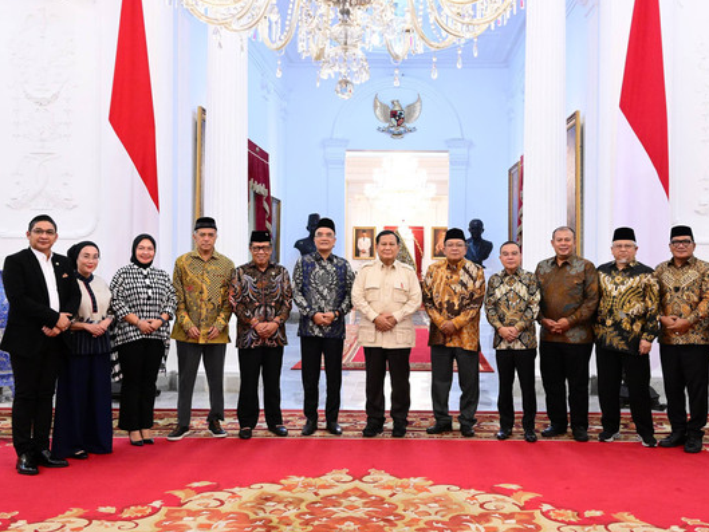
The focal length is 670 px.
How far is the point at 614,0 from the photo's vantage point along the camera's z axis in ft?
19.0

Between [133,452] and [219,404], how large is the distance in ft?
2.05

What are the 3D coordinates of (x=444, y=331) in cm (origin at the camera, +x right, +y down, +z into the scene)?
(61, 44, 453)

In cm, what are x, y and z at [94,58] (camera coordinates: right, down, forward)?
(-231, -185, 608)

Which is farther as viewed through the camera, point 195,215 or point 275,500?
point 195,215

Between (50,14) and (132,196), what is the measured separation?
182cm

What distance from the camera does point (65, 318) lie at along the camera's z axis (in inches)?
147

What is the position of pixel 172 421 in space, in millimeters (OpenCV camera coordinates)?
(-1311, 1120, 4932)

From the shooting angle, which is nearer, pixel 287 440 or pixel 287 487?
pixel 287 487

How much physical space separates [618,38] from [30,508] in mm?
5532

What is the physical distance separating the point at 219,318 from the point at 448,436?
1.71m

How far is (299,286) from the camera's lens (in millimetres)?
4608

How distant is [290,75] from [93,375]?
386 inches

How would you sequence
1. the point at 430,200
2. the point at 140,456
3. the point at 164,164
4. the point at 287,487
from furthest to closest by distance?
the point at 430,200 > the point at 164,164 > the point at 140,456 > the point at 287,487

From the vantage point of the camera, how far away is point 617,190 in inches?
220

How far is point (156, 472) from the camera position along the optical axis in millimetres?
3695

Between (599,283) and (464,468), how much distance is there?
158 cm

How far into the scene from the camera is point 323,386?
6.37 metres

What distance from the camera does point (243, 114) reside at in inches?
235

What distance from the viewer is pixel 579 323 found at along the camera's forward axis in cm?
436

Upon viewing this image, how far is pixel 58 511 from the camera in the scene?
122 inches

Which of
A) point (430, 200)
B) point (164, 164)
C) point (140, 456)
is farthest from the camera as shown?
point (430, 200)
